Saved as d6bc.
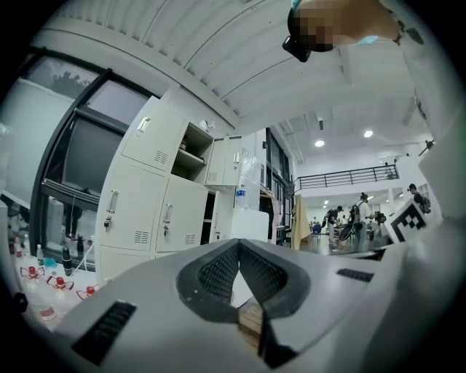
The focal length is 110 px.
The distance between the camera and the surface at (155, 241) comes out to 0.5 metres.
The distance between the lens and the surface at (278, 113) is 1.4 metres.
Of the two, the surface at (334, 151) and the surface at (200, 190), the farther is the surface at (334, 151).
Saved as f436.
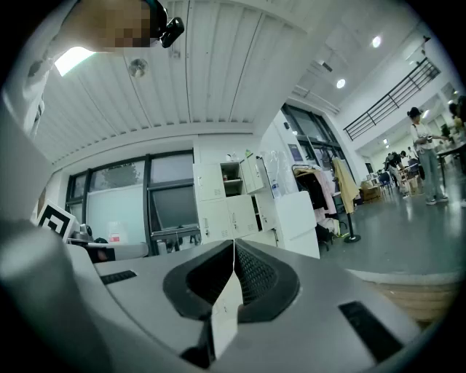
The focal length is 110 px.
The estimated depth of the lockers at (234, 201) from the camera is 1.2 metres.
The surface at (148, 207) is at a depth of 1.6 metres.
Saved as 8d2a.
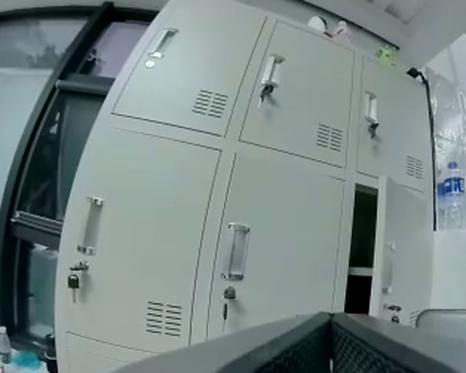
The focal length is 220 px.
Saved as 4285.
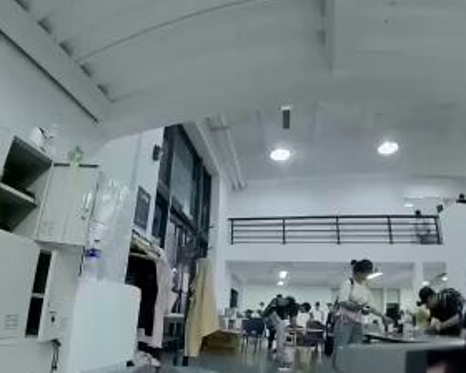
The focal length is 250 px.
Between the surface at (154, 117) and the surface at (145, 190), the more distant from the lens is the surface at (145, 190).
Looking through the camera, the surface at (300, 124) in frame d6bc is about 4.1 metres away.
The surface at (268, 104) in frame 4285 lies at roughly 1.9 metres from the camera.
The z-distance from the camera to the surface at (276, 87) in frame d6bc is 1.2 metres.
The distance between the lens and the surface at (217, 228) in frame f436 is 1.1 metres.
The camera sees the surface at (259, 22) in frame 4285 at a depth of 1.6 metres.
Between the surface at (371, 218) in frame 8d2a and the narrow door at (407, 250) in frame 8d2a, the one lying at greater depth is the surface at (371, 218) in frame 8d2a.
